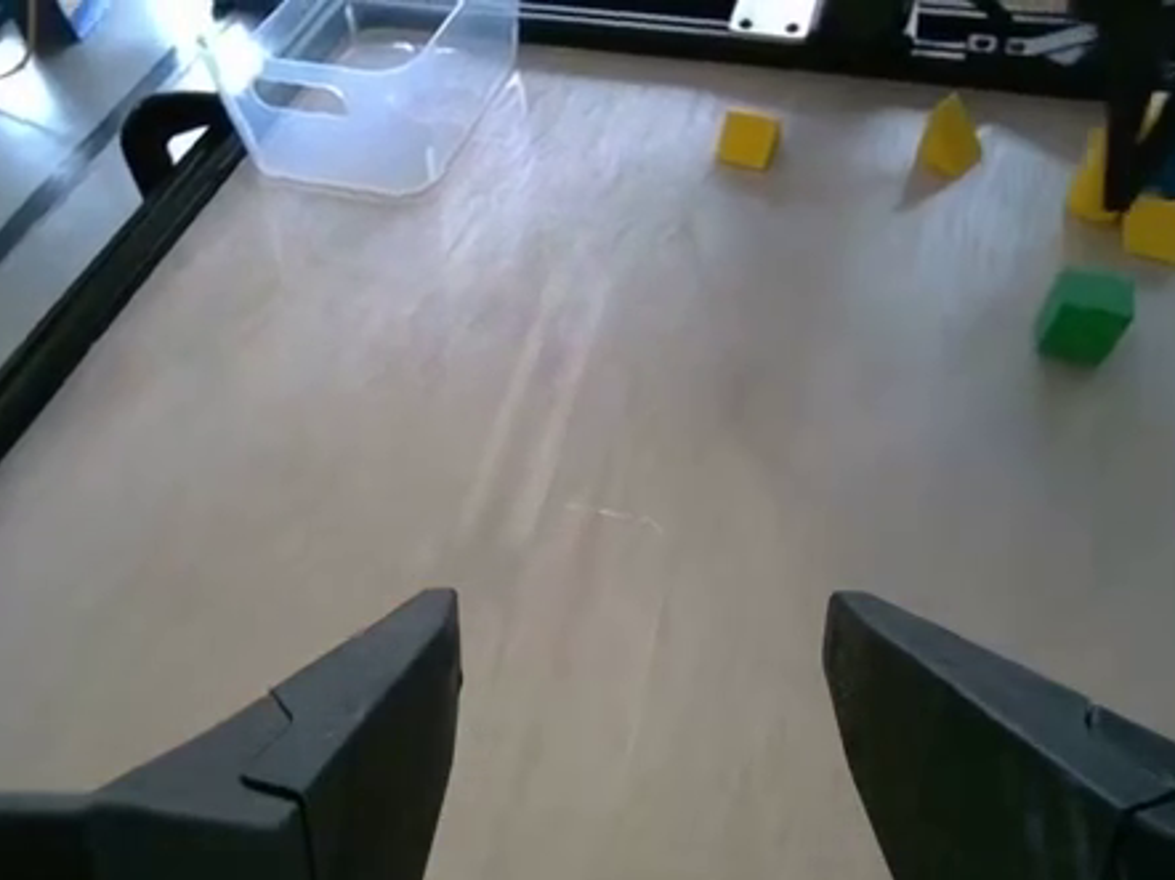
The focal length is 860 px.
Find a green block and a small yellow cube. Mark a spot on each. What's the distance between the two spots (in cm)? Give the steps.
Green block: at (1085, 307), depth ≈ 38.4 cm
Small yellow cube: at (750, 128), depth ≈ 49.2 cm
Gap across the image ≈ 17.6 cm
Depth gap = 49.2 − 38.4 = 10.8 cm
Straight-line distance = √(gap across the image² + depth gap²) = √(17.6² + 10.8²) = 20.6 cm
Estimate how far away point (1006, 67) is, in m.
0.52
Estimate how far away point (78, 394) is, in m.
0.42
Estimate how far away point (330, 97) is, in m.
0.46
